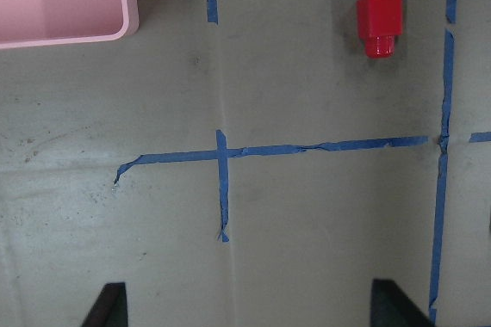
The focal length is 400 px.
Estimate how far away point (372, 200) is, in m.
0.442
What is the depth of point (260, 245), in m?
0.452
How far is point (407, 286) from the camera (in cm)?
46.6
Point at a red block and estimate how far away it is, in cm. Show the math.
Location: (379, 11)
Edges: (357, 25), (401, 25)
Size in pixels = 401 − 357 = 44 px
Physical size ≈ 4.0 cm
Depth = focal length × physical size ÷ size in pixels = 400 × 4.0 ÷ 44 = 36.4 cm
